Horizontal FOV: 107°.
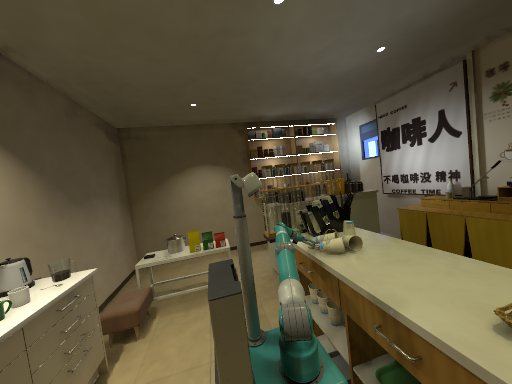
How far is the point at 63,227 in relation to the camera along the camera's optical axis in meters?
2.12

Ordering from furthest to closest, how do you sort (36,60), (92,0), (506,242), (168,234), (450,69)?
(168,234)
(450,69)
(506,242)
(36,60)
(92,0)

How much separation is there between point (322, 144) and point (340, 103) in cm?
99.3

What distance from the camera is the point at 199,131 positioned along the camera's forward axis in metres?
4.13

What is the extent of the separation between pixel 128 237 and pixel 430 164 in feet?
18.21

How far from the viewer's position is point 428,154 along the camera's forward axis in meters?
3.17

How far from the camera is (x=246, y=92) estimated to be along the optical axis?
9.683 ft

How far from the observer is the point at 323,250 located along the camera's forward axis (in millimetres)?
1134

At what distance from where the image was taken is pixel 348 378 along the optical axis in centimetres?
126.1

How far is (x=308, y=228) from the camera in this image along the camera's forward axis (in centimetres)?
151.3

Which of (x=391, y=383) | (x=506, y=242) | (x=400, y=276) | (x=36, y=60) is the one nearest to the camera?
(x=400, y=276)

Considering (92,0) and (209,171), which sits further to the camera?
(209,171)

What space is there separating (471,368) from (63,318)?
2.02m

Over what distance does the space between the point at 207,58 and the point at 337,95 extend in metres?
2.50

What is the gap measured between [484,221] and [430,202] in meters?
0.79

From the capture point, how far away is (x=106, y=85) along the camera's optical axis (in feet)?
7.67

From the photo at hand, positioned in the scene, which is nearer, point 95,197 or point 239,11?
point 239,11

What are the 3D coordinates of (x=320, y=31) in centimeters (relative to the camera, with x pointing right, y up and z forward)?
(64.0, 159.3, 188.2)

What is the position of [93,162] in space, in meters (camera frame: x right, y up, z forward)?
(-2.435, 0.442, 2.842)

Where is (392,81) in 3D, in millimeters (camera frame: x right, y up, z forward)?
(2295, 1858, 3189)

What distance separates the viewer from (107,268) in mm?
2838

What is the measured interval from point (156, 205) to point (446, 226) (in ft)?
16.04

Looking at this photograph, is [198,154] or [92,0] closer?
[92,0]
